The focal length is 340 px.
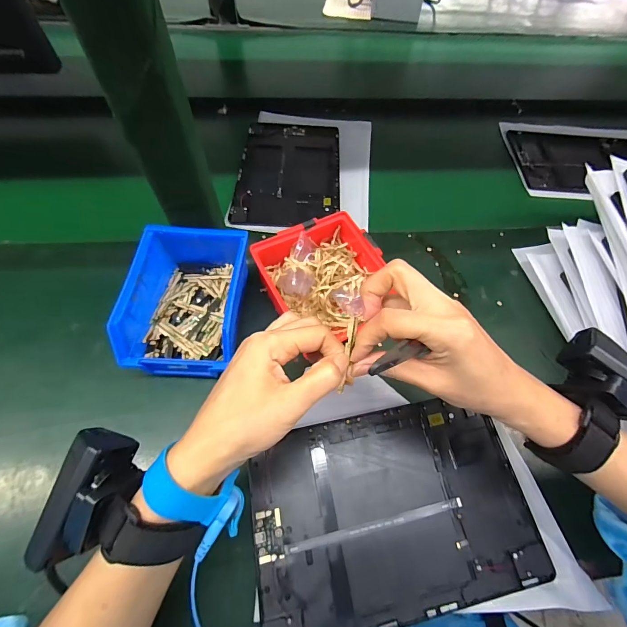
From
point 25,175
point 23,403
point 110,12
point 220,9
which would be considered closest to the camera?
point 110,12

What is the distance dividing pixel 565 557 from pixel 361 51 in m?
1.057

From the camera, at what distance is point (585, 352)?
0.231 m

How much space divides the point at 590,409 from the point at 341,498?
20.9 cm

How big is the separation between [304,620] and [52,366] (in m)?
0.327

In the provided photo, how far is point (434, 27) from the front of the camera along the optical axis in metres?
0.853

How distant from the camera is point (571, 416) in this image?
0.226 meters

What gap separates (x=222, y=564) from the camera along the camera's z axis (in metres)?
0.293

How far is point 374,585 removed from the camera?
28.3 cm

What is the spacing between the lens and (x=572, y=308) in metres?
0.378

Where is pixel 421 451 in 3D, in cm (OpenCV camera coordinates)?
(10.4, 13.1, 32.5)

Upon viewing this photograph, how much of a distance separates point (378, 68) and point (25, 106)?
80.7 centimetres

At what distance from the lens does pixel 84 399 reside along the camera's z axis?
0.353 metres

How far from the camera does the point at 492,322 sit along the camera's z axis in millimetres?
403

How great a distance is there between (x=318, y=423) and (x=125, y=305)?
212mm

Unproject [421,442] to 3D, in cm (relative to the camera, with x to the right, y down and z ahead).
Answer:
(10.5, 12.3, 32.8)

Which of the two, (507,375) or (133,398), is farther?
(133,398)

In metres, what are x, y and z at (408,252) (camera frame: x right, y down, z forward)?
(0.127, -0.083, 0.442)

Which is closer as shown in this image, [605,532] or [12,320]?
[605,532]

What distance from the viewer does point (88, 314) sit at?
40.4 cm

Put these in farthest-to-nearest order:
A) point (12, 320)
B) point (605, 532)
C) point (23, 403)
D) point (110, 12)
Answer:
1. point (12, 320)
2. point (23, 403)
3. point (605, 532)
4. point (110, 12)

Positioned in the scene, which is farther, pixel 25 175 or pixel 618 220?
pixel 25 175

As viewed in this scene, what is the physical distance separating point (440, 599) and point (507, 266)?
0.366 meters
